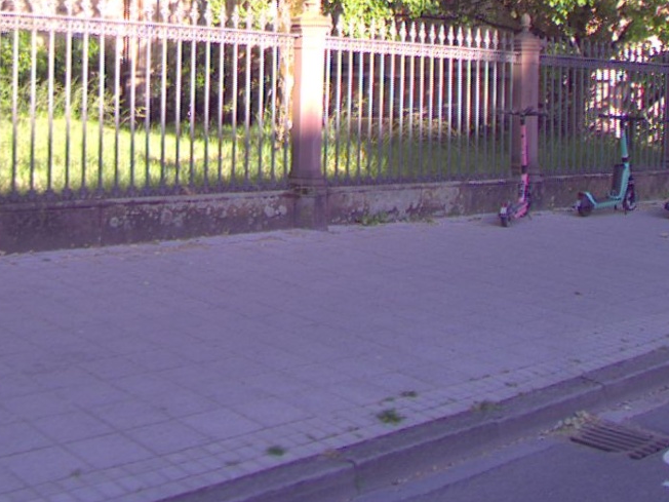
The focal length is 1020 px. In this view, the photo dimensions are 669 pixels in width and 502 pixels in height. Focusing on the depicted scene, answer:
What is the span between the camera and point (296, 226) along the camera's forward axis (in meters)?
9.88

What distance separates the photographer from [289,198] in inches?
391

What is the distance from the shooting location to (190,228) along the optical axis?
29.9 feet

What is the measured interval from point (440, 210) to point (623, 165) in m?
2.62

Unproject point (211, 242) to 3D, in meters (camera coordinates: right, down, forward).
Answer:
(-1.07, -0.07, 8.80)

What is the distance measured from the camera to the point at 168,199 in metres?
8.87

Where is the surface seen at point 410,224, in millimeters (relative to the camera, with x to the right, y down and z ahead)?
(738, -267, 10525)

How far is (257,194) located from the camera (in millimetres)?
9629

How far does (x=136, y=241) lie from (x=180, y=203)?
62 cm

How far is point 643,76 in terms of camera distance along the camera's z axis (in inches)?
666

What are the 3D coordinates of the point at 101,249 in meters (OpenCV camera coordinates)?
(-1.89, 0.00, 8.11)

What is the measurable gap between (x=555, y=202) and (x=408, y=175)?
176 centimetres

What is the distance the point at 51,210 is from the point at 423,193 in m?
4.63

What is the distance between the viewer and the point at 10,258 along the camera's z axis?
7514 millimetres

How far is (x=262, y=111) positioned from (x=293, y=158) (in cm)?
65

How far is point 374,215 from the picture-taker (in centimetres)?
1067

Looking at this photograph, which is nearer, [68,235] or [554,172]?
[68,235]

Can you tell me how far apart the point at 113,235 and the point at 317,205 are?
231 centimetres

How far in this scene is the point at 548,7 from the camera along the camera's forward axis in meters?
20.6
